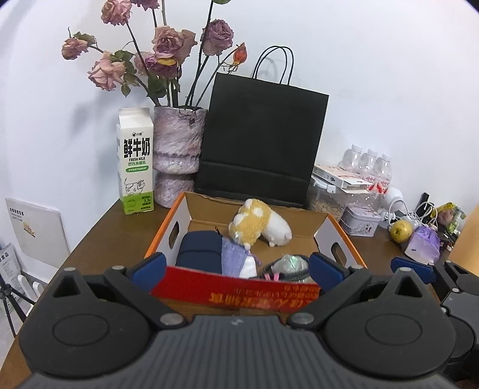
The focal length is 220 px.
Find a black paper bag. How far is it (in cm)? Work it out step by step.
Location: (260, 144)
Edges: (203, 131), (316, 153)
Size in pixels = sqrt((316 - 203)**2 + (153 - 131)**2) = 115 px
True size ~ 25.2 cm
Depth = focal length * true size / size in pixels = 220 * 25.2 / 115 = 48.2 cm
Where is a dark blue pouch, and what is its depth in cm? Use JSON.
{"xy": [199, 251], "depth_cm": 34.4}
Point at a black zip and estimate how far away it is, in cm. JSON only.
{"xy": [289, 266], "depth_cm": 31.7}
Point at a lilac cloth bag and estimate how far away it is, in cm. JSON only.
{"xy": [233, 257], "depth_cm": 37.4}
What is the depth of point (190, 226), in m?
0.468
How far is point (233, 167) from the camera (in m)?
0.496
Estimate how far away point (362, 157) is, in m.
0.592
